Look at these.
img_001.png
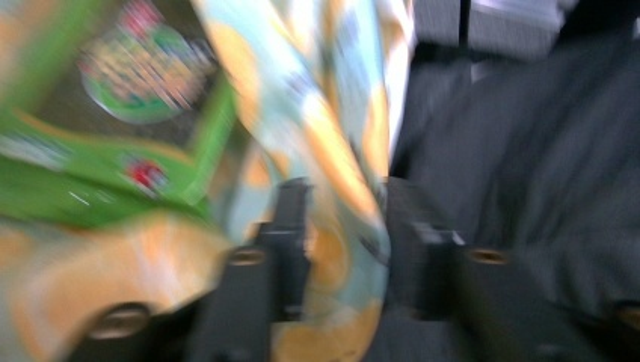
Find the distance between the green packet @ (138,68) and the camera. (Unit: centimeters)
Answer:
Around 16.0 centimeters.
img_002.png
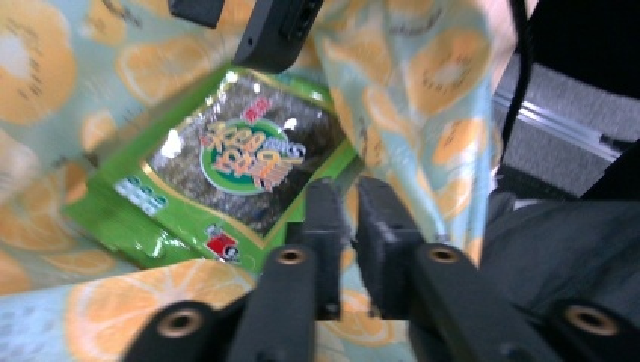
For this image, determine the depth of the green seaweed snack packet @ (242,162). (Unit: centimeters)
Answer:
Around 17.7 centimeters.
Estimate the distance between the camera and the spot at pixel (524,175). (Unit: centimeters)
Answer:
Around 40.9 centimeters.
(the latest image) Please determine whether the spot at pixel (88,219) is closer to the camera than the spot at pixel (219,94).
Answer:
Yes.
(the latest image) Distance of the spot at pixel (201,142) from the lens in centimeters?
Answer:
Around 18.1 centimeters.
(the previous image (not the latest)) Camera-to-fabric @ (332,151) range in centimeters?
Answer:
Around 10.1 centimeters.
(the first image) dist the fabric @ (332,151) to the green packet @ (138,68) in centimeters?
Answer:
Around 12.0 centimeters.
